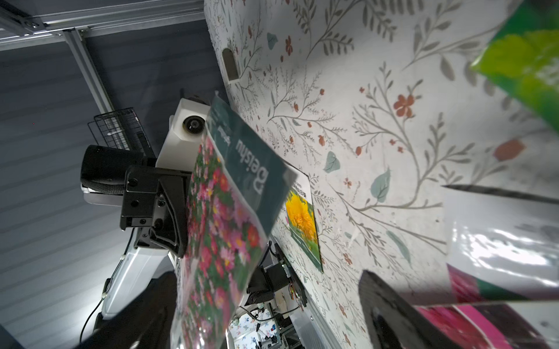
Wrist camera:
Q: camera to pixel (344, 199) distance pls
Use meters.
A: Pixel (344, 199) sits about 0.199 m away.
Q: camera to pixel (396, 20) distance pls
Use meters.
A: Pixel (396, 20) sits about 0.102 m away.
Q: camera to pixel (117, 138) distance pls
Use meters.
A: Pixel (117, 138) sits about 0.623 m away.
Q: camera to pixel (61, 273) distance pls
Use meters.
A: Pixel (61, 273) sits about 0.665 m away.
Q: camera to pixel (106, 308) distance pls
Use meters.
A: Pixel (106, 308) sits about 0.315 m away.
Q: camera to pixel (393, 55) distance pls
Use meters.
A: Pixel (393, 55) sits about 0.109 m away.
